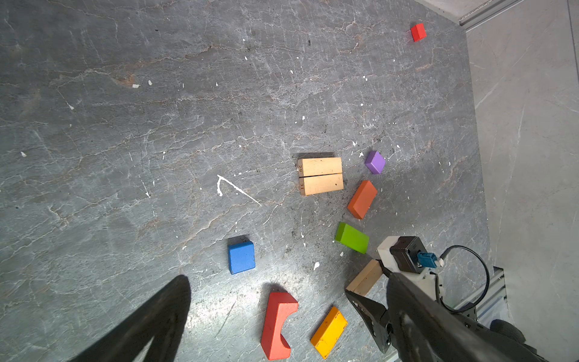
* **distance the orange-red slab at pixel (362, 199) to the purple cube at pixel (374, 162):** 7.0 cm.
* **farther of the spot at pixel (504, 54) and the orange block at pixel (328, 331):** The spot at pixel (504, 54).
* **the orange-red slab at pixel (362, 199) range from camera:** 35.1 cm.
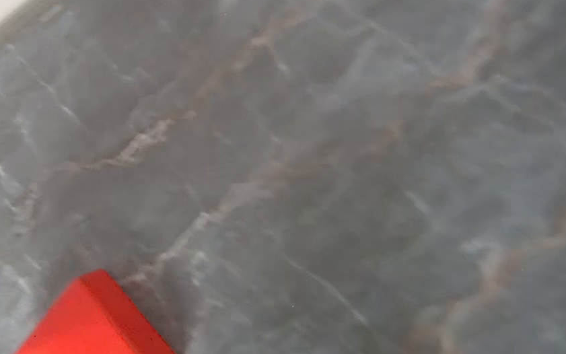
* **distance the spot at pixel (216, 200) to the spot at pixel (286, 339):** 3.3 cm.
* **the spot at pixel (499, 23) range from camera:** 10.5 cm.
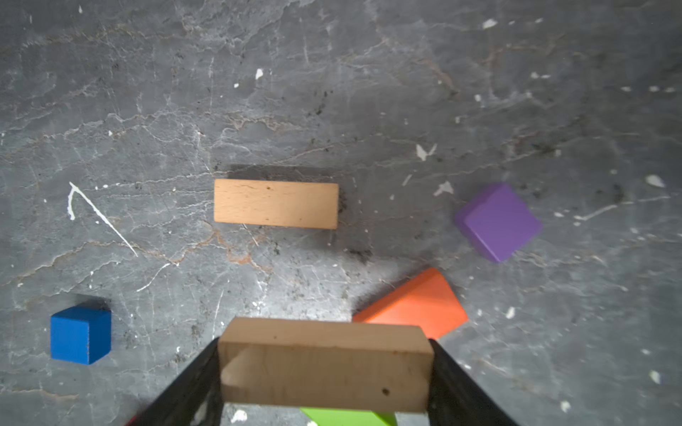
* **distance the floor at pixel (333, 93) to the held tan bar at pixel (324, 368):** 13.6 cm.
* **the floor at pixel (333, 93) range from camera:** 14.7 cm.
